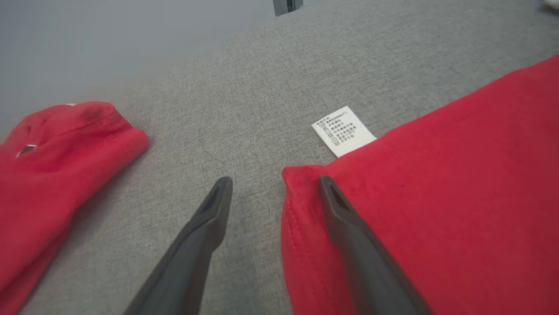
Of the spot at column 238, row 80 and the spot at column 438, row 188, which has the smaller depth?
the spot at column 438, row 188
Give me the range from the camera to the spot at column 153, row 190.
around 13.2cm
For this image, determine the depth of the spot at column 367, row 111.
around 13.1cm
